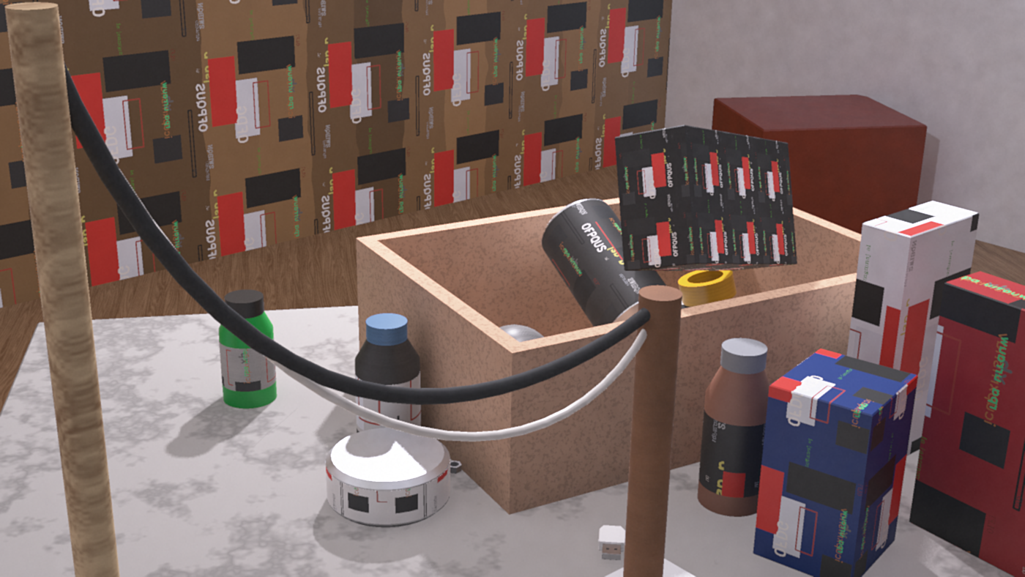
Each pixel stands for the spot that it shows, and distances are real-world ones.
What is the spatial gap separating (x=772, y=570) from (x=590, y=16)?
3.539 m

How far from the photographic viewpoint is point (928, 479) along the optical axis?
84.3cm

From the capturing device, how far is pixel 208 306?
47.5cm

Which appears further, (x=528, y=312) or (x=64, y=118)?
(x=528, y=312)

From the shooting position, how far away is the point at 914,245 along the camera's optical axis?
87.2cm

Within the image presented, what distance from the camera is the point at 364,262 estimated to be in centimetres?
102.6

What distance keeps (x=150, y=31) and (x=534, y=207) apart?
1313 millimetres

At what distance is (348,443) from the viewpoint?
0.883 meters

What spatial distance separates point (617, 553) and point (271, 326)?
0.352 meters

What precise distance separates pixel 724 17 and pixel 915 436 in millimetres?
3490

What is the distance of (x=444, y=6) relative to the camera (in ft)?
12.362

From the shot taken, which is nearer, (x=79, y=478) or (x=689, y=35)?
(x=79, y=478)

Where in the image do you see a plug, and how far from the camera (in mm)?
(611,542), 822 mm

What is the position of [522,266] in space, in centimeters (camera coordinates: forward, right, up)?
(110.8, 0.9, 1.9)

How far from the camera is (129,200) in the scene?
1.449ft

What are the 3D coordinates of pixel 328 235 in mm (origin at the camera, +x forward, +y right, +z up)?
(3682, -533, 154)

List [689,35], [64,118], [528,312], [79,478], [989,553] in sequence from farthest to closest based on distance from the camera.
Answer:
[689,35]
[528,312]
[989,553]
[79,478]
[64,118]

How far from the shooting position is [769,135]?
11.469 feet
